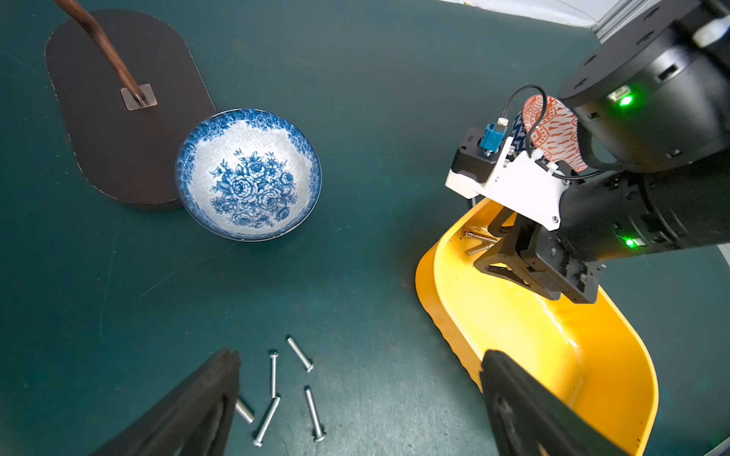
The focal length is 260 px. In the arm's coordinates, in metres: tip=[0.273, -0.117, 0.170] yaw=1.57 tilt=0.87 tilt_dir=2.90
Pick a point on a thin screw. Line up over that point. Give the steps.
Thin screw: pixel (305, 360)
Going straight down, the gripper lands at: (315, 341)
Error right in the image: about -0.008 m
Error up in the image: about -0.014 m
Image right, in the arm's axes = (cos(yaw), sin(yaw)) = (cos(1.57), sin(1.57)) = (0.001, 1.000)
Image up, in the arm's axes = (-sin(yaw), cos(yaw)) = (-1.000, 0.001)
Move = error right * image right + error up * image up = -0.008 * (0.001, 1.000) + (-0.014) * (-1.000, 0.001) = (0.014, -0.008) m
New position = tip + move = (0.273, -0.117) + (0.014, -0.008) = (0.287, -0.125) m
Distance to move = sqrt(0.014^2 + (-0.008)^2) = 0.016 m
Lined up to begin with (within 0.02 m)? 0.016 < 0.02, so yes
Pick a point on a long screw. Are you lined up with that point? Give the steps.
Long screw: pixel (275, 353)
Going straight down, the gripper lands at: (315, 341)
Error right in the image: about -0.035 m
Error up in the image: about -0.009 m
Image right, in the arm's axes = (cos(yaw), sin(yaw)) = (cos(1.57), sin(1.57)) = (0.001, 1.000)
Image up, in the arm's axes = (-sin(yaw), cos(yaw)) = (-1.000, 0.001)
Move = error right * image right + error up * image up = -0.035 * (0.001, 1.000) + (-0.009) * (-1.000, 0.001) = (0.009, -0.035) m
New position = tip + move = (0.273, -0.117) + (0.009, -0.035) = (0.282, -0.152) m
Distance to move = sqrt(0.009^2 + (-0.035)^2) = 0.036 m
Lined up (within 0.02 m)? 0.036 >= 0.02, so no
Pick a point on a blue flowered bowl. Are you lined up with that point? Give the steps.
Blue flowered bowl: pixel (247, 165)
Going straight down, the gripper lands at: (315, 341)
Error right in the image: about -0.079 m
Error up in the image: about 0.154 m
Image right, in the arm's axes = (cos(yaw), sin(yaw)) = (cos(1.57), sin(1.57)) = (0.001, 1.000)
Image up, in the arm's axes = (-sin(yaw), cos(yaw)) = (-1.000, 0.001)
Move = error right * image right + error up * image up = -0.079 * (0.001, 1.000) + 0.154 * (-1.000, 0.001) = (-0.154, -0.079) m
New position = tip + move = (0.273, -0.117) + (-0.154, -0.079) = (0.119, -0.196) m
Distance to move = sqrt((-0.154)^2 + (-0.079)^2) = 0.173 m
Lined up (within 0.02 m)? 0.173 >= 0.02, so no
